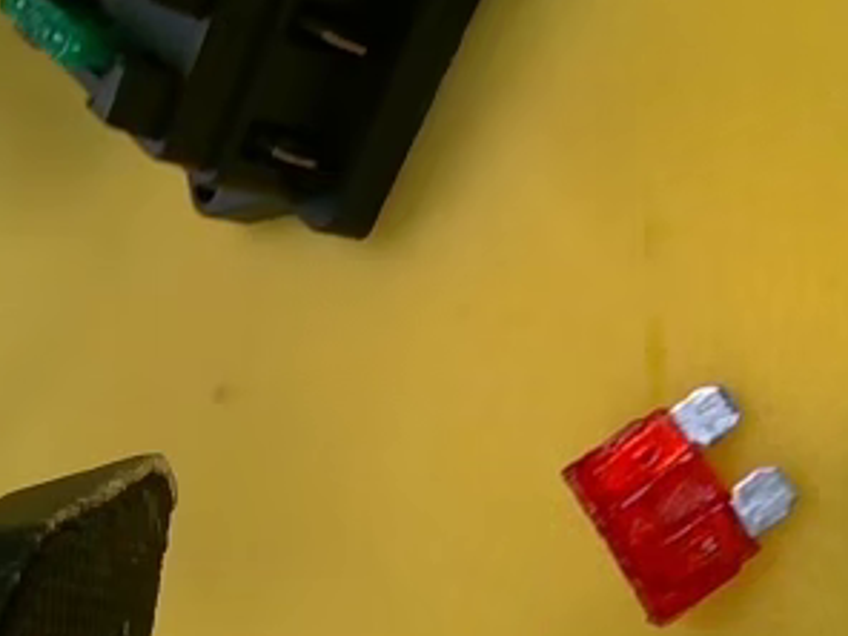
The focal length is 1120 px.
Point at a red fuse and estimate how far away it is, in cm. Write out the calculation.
Location: (677, 531)
Opposite edges: (636, 425), (735, 573)
Span in the image = √((735 - 636)² + (573 - 425)²) = 178 px
Actual span ≈ 1.7 cm
Distance from the camera = focal length · actual span / span in the image = 1120 · 1.7 / 178 = 10.7 cm
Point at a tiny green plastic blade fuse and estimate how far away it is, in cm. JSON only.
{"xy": [55, 18], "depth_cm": 13.3}
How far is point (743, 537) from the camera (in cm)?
10.6
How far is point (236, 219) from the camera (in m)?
0.162
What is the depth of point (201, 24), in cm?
12.6
